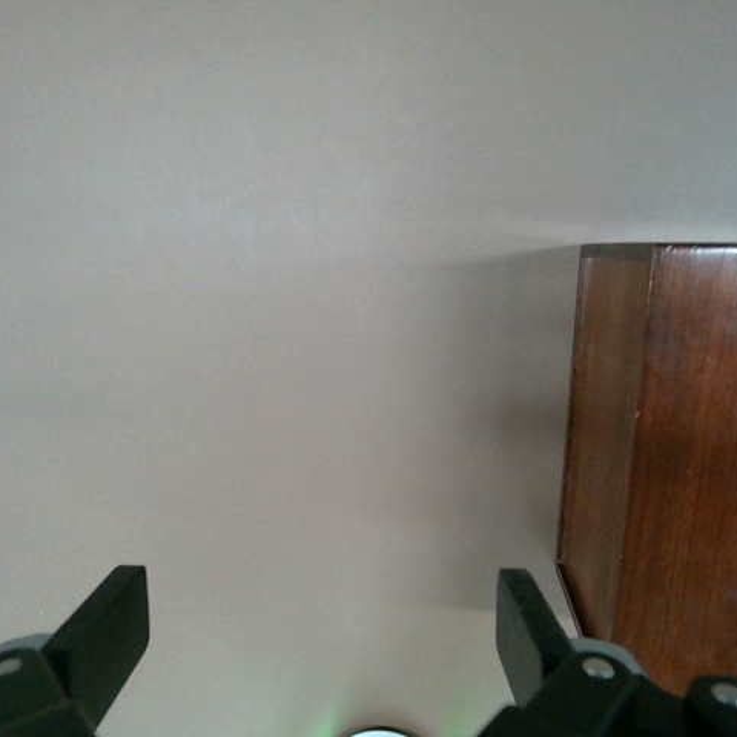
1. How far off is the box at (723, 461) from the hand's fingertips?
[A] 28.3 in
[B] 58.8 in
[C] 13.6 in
C
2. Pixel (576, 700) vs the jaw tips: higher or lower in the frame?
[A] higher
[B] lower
B
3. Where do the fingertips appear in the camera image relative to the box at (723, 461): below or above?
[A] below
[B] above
A
